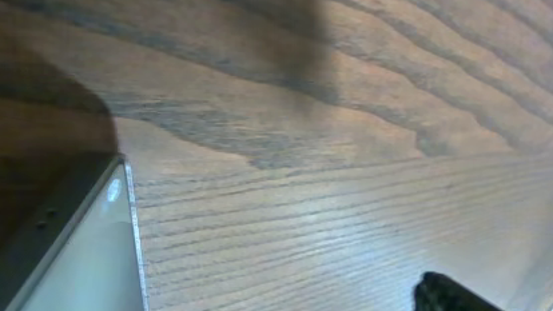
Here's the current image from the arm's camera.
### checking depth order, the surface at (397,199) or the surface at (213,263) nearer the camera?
surface at (213,263)

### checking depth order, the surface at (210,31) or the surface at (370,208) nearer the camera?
surface at (210,31)

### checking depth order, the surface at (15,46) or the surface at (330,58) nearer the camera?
surface at (15,46)

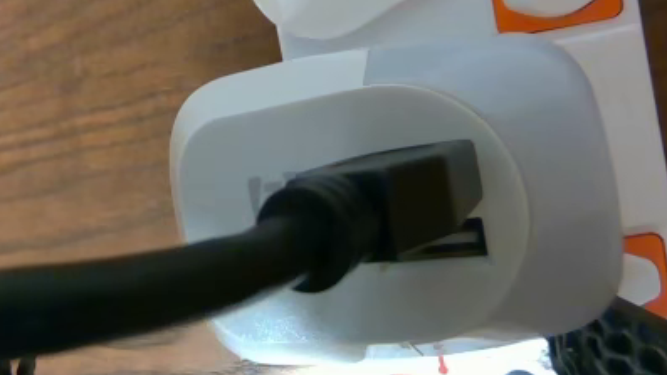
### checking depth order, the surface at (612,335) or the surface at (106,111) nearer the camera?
surface at (612,335)

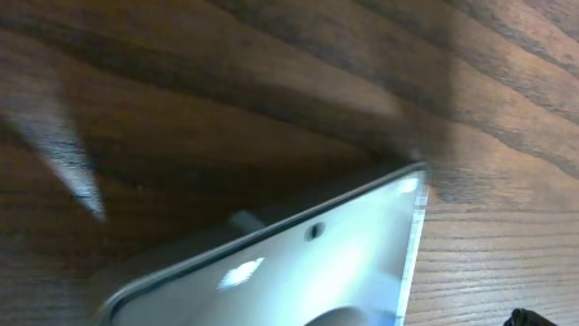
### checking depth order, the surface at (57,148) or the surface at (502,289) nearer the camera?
surface at (57,148)

